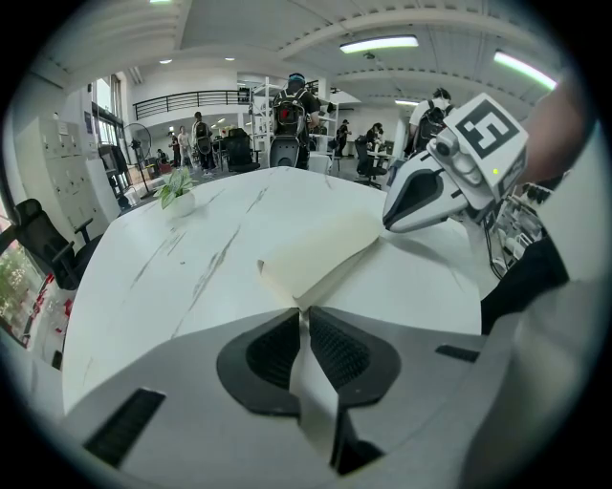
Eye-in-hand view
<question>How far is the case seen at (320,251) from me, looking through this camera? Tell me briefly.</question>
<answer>Its depth is about 15.6cm.</answer>
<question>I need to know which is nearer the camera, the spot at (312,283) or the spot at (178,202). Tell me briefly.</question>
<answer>The spot at (312,283) is in front.</answer>
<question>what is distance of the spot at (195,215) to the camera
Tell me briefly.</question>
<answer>Roughly 24.7cm from the viewpoint.</answer>
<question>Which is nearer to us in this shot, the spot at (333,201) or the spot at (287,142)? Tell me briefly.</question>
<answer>The spot at (333,201) is in front.</answer>
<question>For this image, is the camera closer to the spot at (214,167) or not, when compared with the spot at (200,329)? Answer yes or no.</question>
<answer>no</answer>
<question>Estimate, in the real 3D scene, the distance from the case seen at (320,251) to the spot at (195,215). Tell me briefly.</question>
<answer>I'd say 25.9cm.</answer>
